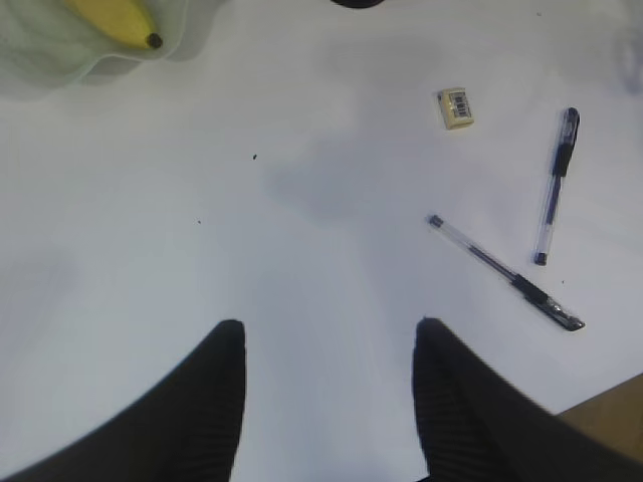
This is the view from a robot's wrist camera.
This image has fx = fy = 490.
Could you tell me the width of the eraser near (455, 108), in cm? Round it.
about 2 cm
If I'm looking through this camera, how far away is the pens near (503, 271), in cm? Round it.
about 40 cm
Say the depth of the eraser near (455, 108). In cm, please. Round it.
about 42 cm
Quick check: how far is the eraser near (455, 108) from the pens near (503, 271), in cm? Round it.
about 14 cm
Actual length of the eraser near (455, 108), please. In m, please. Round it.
about 0.04 m
